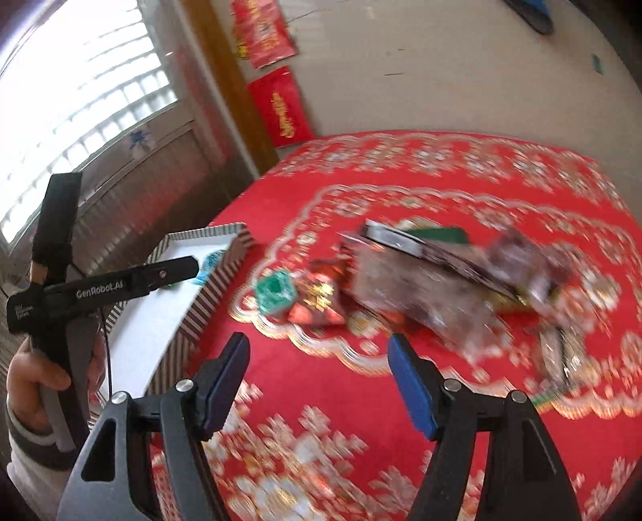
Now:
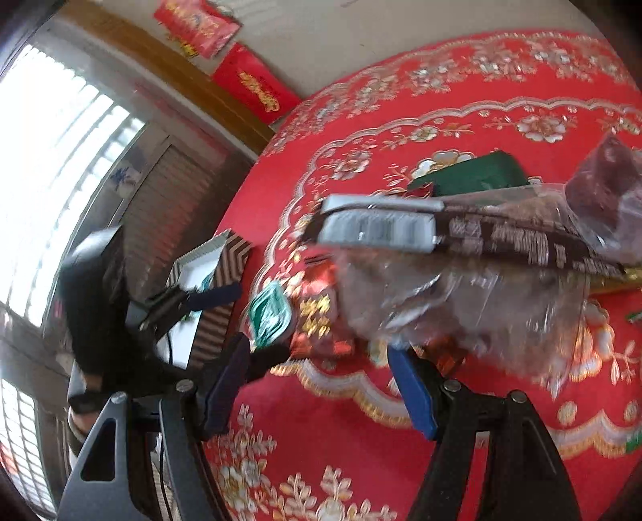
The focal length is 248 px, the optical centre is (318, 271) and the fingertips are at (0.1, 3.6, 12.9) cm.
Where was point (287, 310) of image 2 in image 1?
[294, 291]
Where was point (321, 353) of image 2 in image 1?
[317, 323]
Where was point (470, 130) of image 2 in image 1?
[444, 209]
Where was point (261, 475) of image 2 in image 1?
[240, 421]
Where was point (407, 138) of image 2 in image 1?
[398, 202]
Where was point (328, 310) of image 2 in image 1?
[330, 296]
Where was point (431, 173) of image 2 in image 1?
[410, 230]
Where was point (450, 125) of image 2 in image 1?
[431, 201]
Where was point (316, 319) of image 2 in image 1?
[318, 300]
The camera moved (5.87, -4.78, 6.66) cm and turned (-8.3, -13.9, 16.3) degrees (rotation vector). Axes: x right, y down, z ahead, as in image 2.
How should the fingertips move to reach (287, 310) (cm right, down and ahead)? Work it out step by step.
Match in image 1: (294, 291)
Lens distortion: small
Corrected for the turn = (294, 291) rotated by (8.3, 13.9, -16.3) degrees = (355, 253)
Shift in x = 355 - 287 = 68 px
Pixels from centre = 355 - 318 = 37 px
Depth = (focal length × move right - pixels from centre × move ahead) / shift = (248 × 5.87 - 37 × 6.66) / 68 = (1455.76 - 246.42) / 68 = 1209.34 / 68 = 17.8 cm
Right of the camera = (x - centre x) × depth / focal length = (287 - 318) × 17.8 / 248 = -2.2 cm
Down from the camera = (y - centre y) × depth / focal length = (310 - 271) × 17.8 / 248 = 2.8 cm
Offset = (right, down, depth) - fingertips = (-2.2, 2.8, 17.8) - (0.1, 3.6, 12.9) = (-2.3, -0.8, 4.9) cm
Would the fingertips close on that exact spot? no
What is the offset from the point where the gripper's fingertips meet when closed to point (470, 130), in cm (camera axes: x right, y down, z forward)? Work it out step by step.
Match in image 1: (444, 209)
Lens distortion: too large to triangulate
Estimated depth ≈ 16.2 cm
Right of the camera ≈ 13.5 cm
Down from the camera ≈ -12.5 cm
Offset = (right, down, depth) - fingertips = (13.5, -12.5, 16.2) - (0.1, 3.6, 12.9) = (13.4, -16.1, 3.3) cm
Would the fingertips close on that exact spot? no
